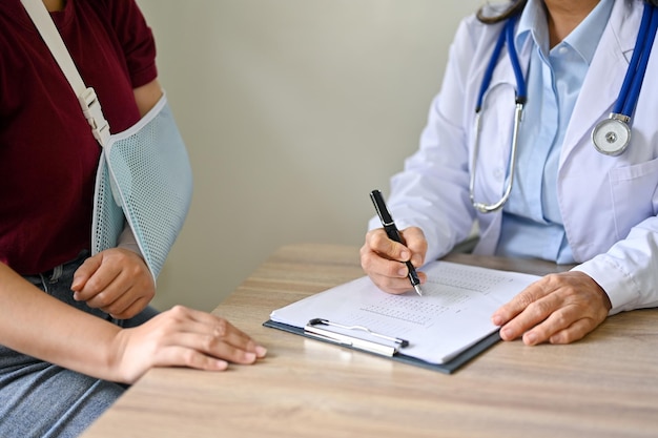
Give me the direct distance from the stethoscope chest piece near (612, 134) to the black pen near (393, 234). Round it. Reply in plain English.
Answer: About 1 ft, straight-line.
teleop here, will the stethoscope chest piece fit between the pads at 0.22 ft open? Return a boolean.
Answer: True
From this vantage point, how far off is the clipboard clip? Round it. Reply in plain English.
Answer: Roughly 4 ft from the viewpoint.
I'd like the real length of the clipboard near (409, 316), please. Round it. Reply in plain English.
Answer: I'd say 1 ft.
